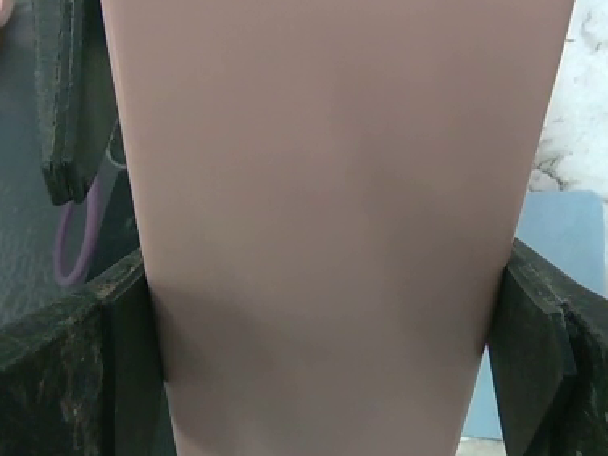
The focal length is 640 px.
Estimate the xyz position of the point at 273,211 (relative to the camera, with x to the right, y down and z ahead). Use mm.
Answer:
(-5, -3, 109)

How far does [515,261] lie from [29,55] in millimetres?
735

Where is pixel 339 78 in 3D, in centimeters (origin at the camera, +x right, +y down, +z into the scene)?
(0.5, -2.3, 9.4)

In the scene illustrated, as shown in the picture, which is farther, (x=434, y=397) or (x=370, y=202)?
(x=434, y=397)

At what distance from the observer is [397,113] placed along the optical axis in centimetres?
9.8

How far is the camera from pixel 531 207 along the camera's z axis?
0.35 meters

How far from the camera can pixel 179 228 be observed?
11.2 centimetres

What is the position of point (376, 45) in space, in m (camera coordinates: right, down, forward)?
(0.011, -0.027, 0.091)

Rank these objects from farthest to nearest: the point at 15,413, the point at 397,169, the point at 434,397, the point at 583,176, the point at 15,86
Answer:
1. the point at 15,86
2. the point at 583,176
3. the point at 434,397
4. the point at 397,169
5. the point at 15,413

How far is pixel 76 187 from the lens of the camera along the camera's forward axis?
0.453 feet

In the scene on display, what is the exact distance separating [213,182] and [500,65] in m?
0.05

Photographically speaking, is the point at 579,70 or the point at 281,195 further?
the point at 579,70

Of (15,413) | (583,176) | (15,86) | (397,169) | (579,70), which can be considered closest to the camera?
(15,413)

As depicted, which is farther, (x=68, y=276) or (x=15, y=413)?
(x=68, y=276)

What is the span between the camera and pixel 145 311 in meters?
0.12

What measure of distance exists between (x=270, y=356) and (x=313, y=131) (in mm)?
51

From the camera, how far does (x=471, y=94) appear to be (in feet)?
0.32

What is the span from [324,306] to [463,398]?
1.61 inches

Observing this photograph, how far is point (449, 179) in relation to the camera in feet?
0.35

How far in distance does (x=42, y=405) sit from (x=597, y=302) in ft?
0.27

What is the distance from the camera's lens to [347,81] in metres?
0.10

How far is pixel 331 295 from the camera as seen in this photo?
0.394 feet

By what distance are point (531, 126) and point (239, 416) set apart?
0.09 metres
